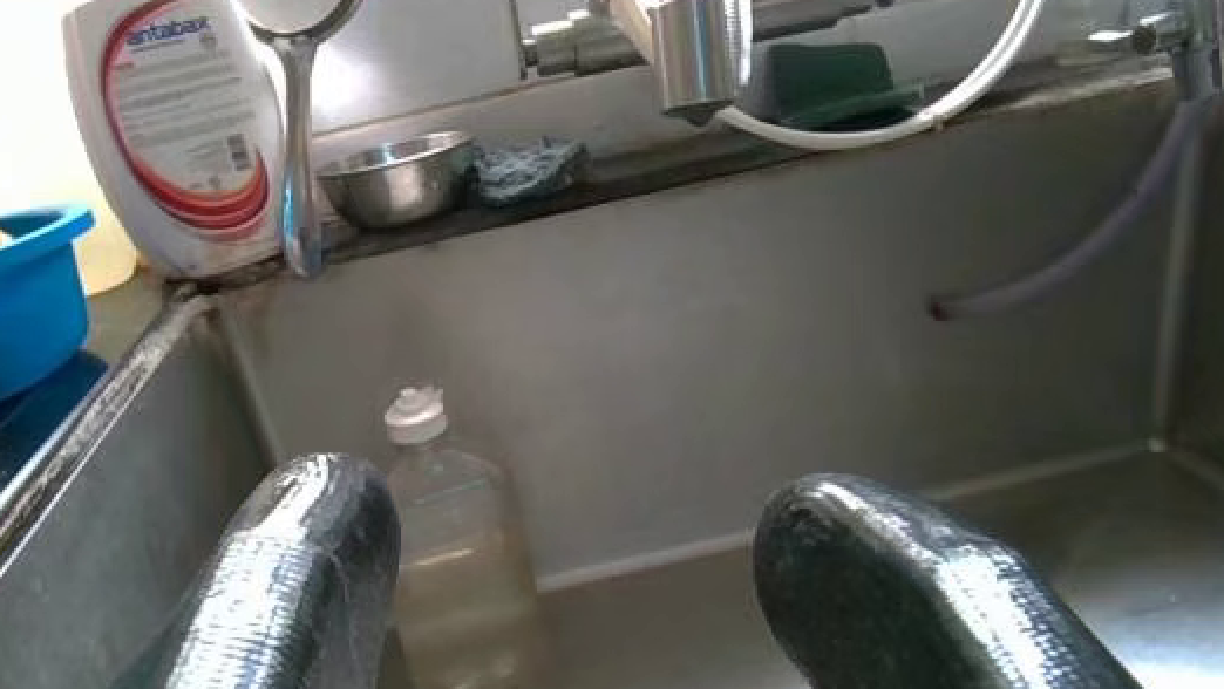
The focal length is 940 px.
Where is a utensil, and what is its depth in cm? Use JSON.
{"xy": [390, 183], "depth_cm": 47.3}
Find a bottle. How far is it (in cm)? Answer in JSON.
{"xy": [467, 617], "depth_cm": 50.3}
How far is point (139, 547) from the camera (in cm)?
33.2
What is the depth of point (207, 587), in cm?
6.9
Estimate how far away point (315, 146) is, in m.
0.498
